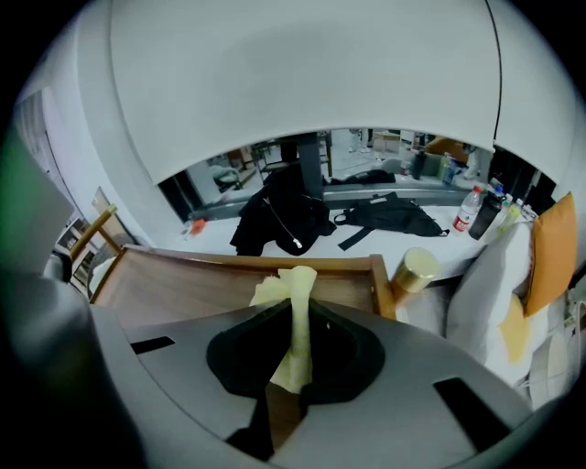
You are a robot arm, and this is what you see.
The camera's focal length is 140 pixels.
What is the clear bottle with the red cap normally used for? It is normally used for holding a drink.
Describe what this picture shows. A gripper holds a pale yellow cloth over a wooden-framed surface, with black fabric items and some bottles on a white ledge behind it and cushions to the right.
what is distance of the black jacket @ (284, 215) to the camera About 21.5 inches.
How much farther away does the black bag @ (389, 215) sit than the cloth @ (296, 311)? About 15.5 inches.
